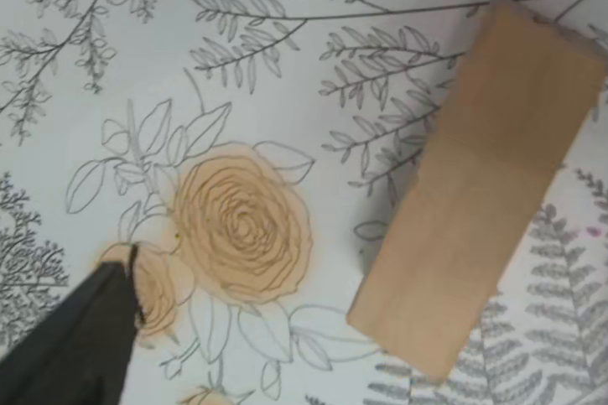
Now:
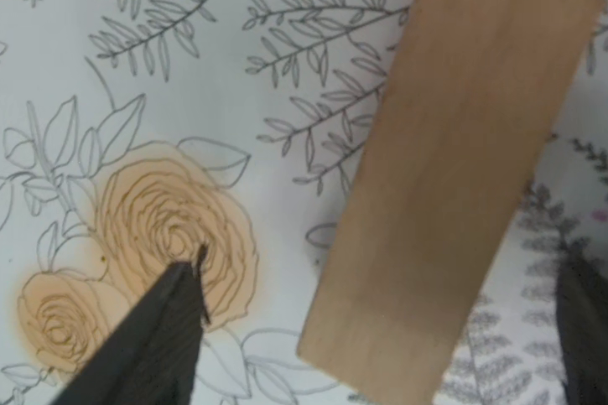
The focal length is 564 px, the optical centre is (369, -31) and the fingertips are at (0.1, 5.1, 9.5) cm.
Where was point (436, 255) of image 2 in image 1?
[466, 253]
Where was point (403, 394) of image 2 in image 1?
[429, 365]
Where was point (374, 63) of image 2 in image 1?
[424, 95]
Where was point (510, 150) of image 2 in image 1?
[532, 175]
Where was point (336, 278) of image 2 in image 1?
[385, 265]
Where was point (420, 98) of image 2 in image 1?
[467, 128]
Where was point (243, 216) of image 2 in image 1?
[303, 209]
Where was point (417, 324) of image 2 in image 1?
[445, 309]
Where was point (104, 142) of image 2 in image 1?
[191, 139]
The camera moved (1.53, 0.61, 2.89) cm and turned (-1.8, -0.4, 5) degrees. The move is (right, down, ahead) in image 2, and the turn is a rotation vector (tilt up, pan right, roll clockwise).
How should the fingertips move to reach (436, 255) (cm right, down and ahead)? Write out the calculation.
Same point in image 1: (466, 253)
Lens distortion: small
With the camera's turn undone = (466, 253) rotated by (1.8, 0.4, -5) degrees = (492, 222)
Parallax in x = 492 − 436 = 56 px
Pixels from centre = 492 − 369 = 123 px
Depth = (focal length × move right − pixels from centre × move ahead) / parallax = (564 × 1.53 − 123 × 2.89) / 56 = (862.92 − 355.47) / 56 = 507.45 / 56 = 9.1 cm
Right of the camera ≈ 1.1 cm
Down from the camera ≈ 4.3 cm
Offset = (right, down, depth) − fingertips = (1.1, 4.3, 9.1) − (0.1, 5.1, 9.5) = (1.0, -0.8, -0.4) cm
Would closing now pinch that exact spot? yes
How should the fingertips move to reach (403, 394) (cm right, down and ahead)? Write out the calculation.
Same point in image 1: (429, 365)
Lens distortion: small
With the camera's turn undone = (429, 365) rotated by (1.8, 0.4, -5) degrees = (465, 333)
Parallax in x = 465 − 403 = 62 px
Pixels from centre = 465 − 369 = 96 px
Depth = (focal length × move right − pixels from centre × move ahead) / parallax = (564 × 1.53 − 96 × 2.89) / 62 = (862.92 − 277.44) / 62 = 585.48 / 62 = 9.4 cm
Right of the camera ≈ 0.6 cm
Down from the camera ≈ 6.7 cm
Offset = (right, down, depth) − fingertips = (0.6, 6.7, 9.4) − (0.1, 5.1, 9.5) = (0.5, 1.6, -0.1) cm
Would closing now pinch that exact spot? maybe
